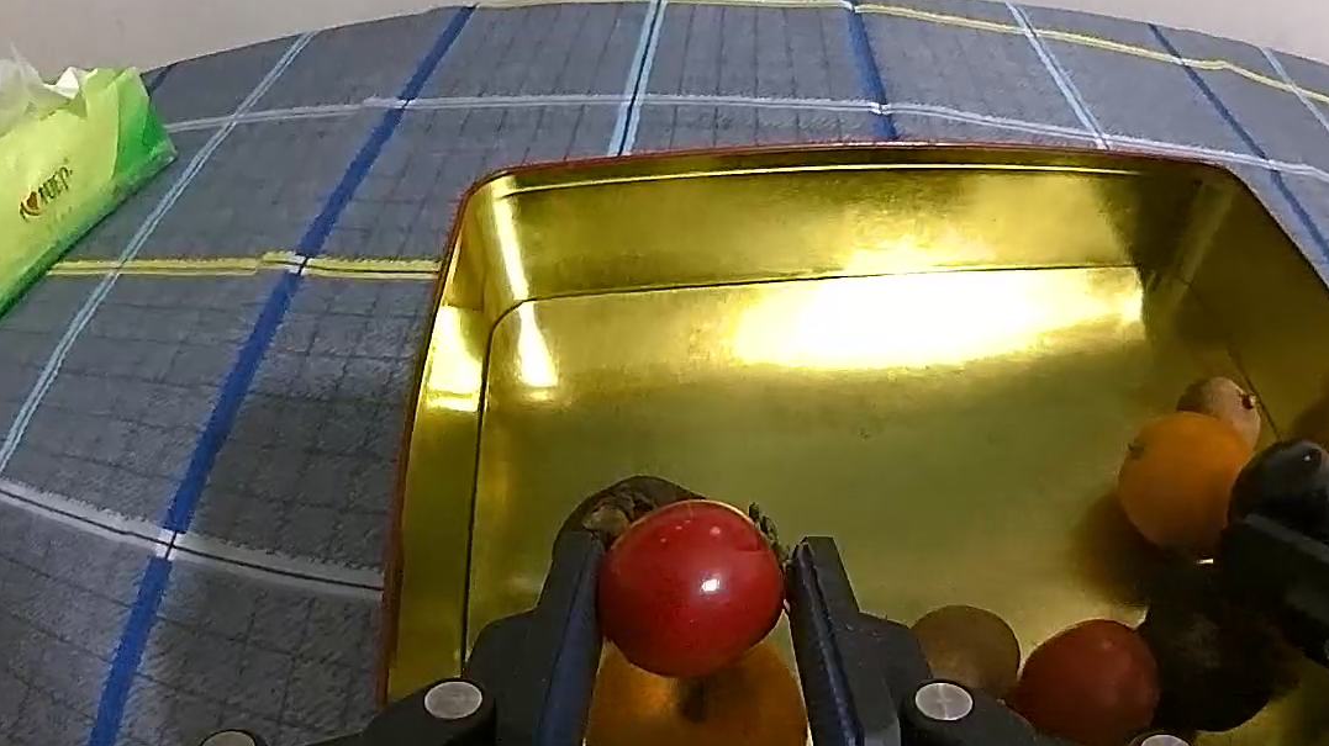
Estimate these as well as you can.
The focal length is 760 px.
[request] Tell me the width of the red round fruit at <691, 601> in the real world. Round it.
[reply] 3 cm.
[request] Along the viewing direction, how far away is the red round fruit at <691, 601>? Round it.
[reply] 10 cm.
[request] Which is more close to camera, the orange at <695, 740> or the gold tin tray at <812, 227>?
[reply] The orange.
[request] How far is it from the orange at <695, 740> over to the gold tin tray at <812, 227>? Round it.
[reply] 14 cm.
